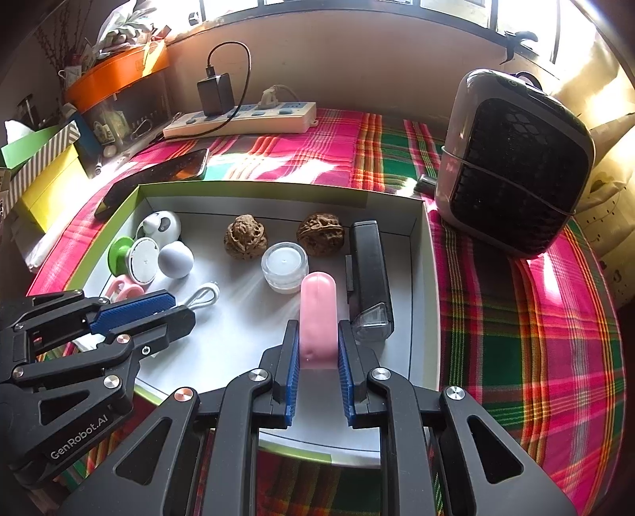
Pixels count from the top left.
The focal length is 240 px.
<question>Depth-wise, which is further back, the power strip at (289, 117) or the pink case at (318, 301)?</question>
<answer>the power strip</answer>
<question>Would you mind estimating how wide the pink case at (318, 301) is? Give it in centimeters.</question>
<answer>1.7 cm</answer>
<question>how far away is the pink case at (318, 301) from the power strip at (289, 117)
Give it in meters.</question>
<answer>0.262 m</answer>
